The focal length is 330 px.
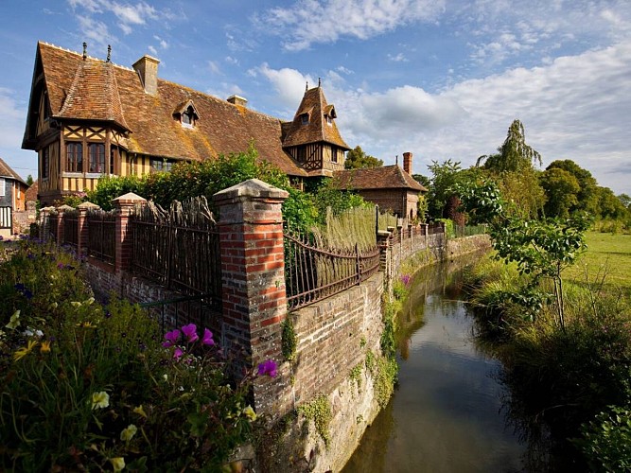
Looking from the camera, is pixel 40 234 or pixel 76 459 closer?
pixel 76 459

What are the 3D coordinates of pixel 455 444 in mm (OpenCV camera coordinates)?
(2277, 3377, 5441)

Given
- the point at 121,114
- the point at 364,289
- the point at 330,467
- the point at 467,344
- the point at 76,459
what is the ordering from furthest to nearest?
the point at 121,114 → the point at 467,344 → the point at 364,289 → the point at 330,467 → the point at 76,459

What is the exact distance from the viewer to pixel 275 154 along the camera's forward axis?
25578mm

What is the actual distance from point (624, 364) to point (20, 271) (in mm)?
8879

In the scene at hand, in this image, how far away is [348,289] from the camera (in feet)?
17.7

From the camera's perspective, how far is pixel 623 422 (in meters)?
4.01

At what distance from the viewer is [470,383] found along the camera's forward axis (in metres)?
7.28

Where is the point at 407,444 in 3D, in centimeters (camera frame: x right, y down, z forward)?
(149, 336, 542)

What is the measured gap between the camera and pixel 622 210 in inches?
2136

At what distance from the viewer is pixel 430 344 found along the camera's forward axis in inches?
363

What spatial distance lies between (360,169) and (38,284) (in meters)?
29.5

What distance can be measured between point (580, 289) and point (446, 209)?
27.0 m

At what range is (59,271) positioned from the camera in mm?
5273

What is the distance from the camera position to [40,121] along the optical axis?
726 inches

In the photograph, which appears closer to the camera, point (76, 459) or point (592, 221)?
point (76, 459)

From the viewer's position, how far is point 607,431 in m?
3.81

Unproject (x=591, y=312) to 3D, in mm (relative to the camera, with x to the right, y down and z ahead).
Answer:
(5360, 1478, 6492)

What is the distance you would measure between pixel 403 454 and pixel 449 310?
8108 millimetres

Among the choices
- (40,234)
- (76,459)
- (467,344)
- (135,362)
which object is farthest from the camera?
(40,234)

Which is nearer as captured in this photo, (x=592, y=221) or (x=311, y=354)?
(x=311, y=354)

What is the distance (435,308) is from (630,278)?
24.1ft

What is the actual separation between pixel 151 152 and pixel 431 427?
1732cm
